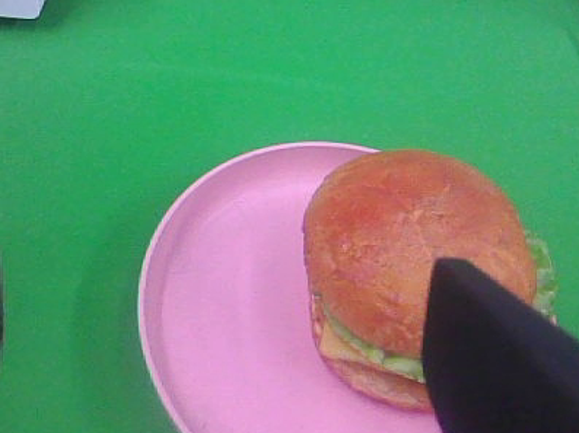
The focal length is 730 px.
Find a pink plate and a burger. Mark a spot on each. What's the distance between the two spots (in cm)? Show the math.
Pink plate: pixel (222, 336), depth ≈ 37.1 cm
Burger: pixel (414, 279), depth ≈ 30.4 cm
Difference across the image ≈ 9.1 cm
Depth difference = 37.1 - 30.4 = 6.7 cm
Straight-line distance = √(difference across the image² + depth difference²) = √(9.1² + 6.7²) = 11.3 cm
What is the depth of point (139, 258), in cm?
40.8
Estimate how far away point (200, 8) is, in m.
0.572
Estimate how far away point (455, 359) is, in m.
0.107
